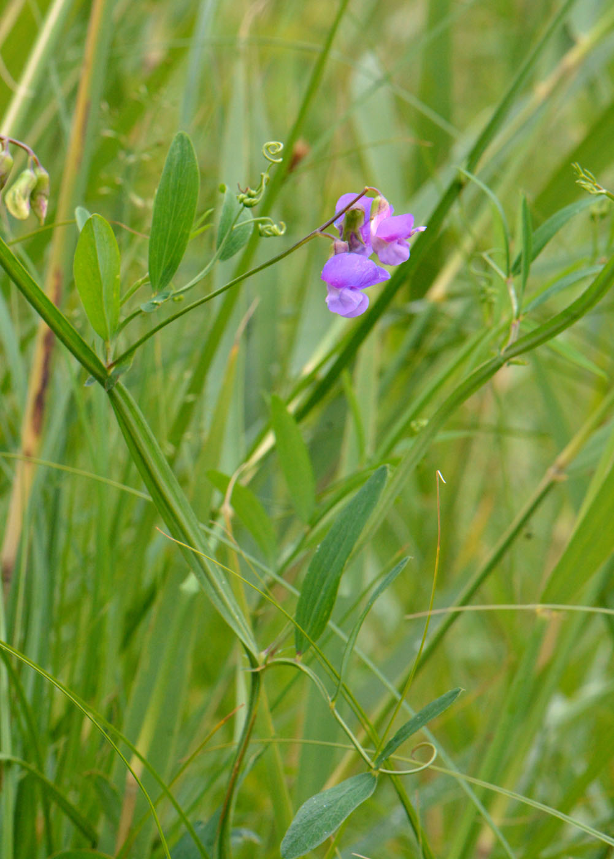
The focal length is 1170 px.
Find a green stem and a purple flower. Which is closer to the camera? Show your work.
Green stem: pixel (229, 285), depth ≈ 24.3 cm
Purple flower: pixel (350, 283), depth ≈ 27.2 cm
Compare the depths: 24.3 < 27.2
Closer: green stem
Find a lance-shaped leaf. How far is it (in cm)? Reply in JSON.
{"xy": [332, 562], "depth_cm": 28.4}
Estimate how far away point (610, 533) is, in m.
0.362
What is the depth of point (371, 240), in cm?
28.7
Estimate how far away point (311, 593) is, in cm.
28.6
